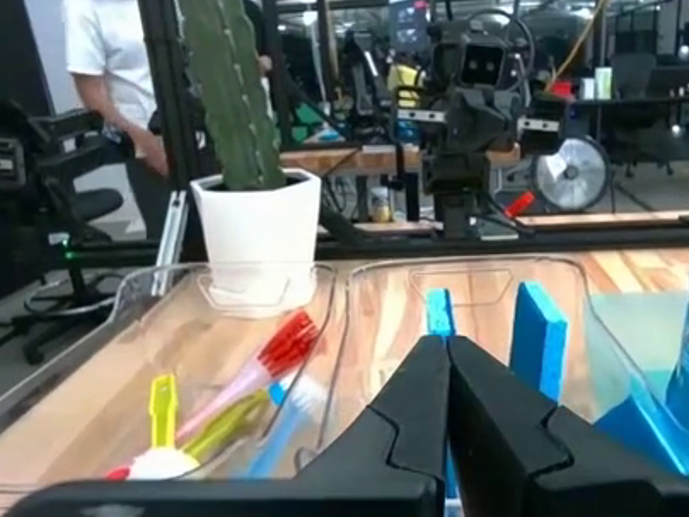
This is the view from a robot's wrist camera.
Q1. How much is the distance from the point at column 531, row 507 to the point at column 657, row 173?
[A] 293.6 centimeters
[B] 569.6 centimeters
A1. [B] 569.6 centimeters

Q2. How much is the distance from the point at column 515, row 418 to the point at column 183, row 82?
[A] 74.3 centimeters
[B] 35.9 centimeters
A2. [A] 74.3 centimeters

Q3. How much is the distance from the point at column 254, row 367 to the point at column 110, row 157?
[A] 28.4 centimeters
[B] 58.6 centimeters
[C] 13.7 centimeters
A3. [B] 58.6 centimeters

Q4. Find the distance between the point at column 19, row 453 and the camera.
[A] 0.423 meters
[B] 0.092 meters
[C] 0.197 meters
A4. [A] 0.423 meters

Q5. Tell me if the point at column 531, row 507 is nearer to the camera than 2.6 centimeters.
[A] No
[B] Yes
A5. [A] No

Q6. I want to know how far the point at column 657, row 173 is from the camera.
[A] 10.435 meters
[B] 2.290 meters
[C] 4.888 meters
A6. [C] 4.888 meters

